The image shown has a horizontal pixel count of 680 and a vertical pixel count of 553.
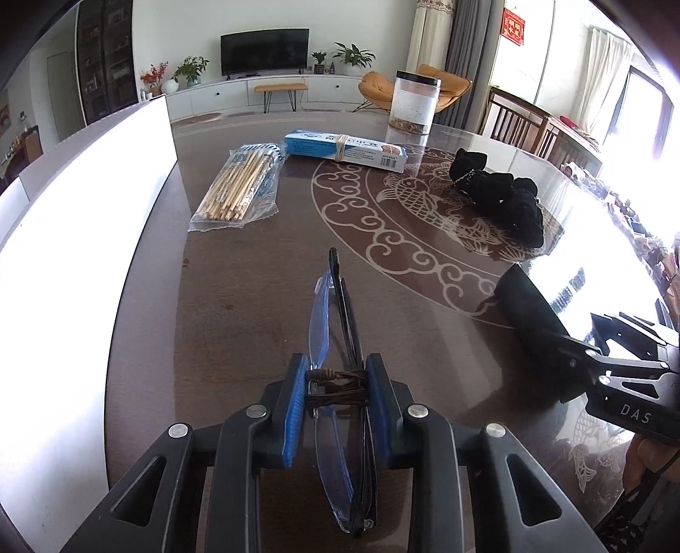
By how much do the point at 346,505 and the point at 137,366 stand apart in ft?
0.436

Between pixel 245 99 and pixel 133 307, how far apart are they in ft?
8.973

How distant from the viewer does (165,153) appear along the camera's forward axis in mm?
228

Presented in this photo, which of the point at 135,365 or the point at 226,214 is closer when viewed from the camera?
the point at 135,365

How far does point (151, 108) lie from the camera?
6.77 inches

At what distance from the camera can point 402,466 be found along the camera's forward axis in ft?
0.217

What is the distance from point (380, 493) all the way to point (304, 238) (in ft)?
0.552

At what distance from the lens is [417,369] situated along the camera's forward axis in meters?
0.134

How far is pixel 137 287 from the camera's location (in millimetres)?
149

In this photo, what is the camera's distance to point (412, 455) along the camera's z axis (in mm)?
66

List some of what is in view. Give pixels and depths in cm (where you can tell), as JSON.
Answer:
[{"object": "table", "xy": [255, 306], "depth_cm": 15.0}, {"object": "blue carton", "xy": [347, 147], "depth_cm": 25.6}, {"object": "clear jar", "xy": [415, 104]}, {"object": "glasses", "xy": [320, 326]}]

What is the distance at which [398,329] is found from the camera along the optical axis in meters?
0.149

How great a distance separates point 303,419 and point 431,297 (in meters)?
0.111

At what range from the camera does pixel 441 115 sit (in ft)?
6.670

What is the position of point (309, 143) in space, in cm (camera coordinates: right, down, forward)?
(-2.7, -16.9, 25.8)

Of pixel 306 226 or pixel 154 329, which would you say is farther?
pixel 306 226

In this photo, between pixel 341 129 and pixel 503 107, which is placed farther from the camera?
pixel 503 107

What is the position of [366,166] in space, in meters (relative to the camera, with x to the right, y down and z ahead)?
(0.038, -0.148, 0.277)
